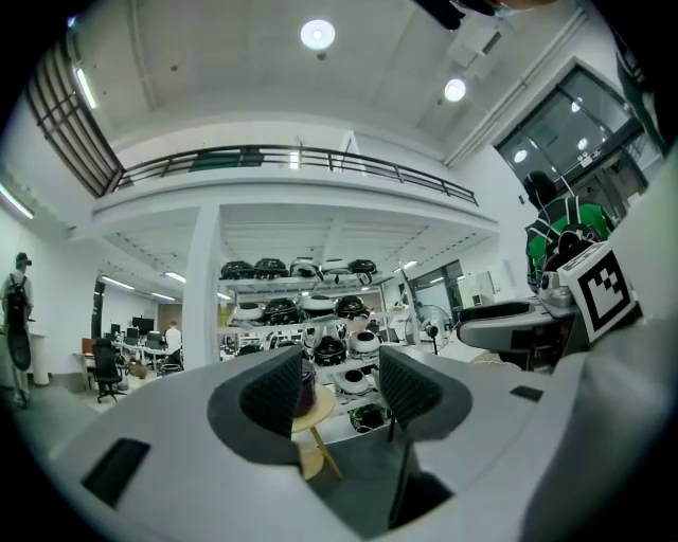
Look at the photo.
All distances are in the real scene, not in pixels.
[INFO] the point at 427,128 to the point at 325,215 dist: 4.60 metres
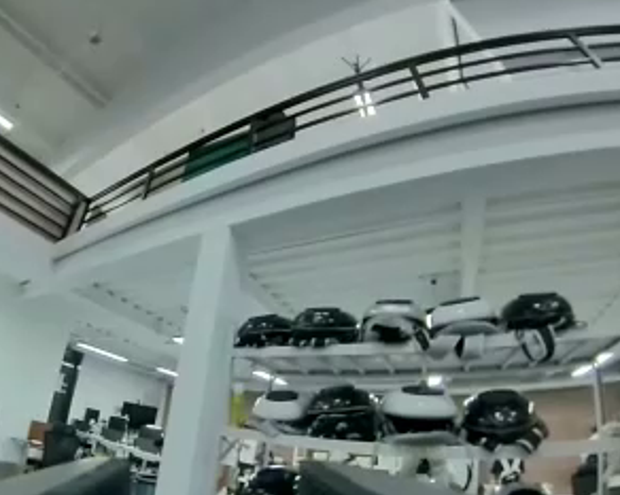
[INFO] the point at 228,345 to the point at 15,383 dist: 3.84 metres
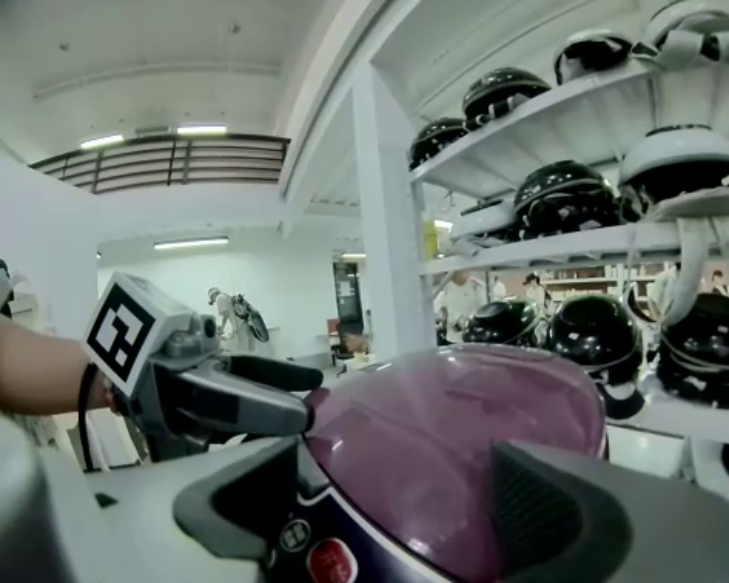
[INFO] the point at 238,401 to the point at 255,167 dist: 3.89 metres
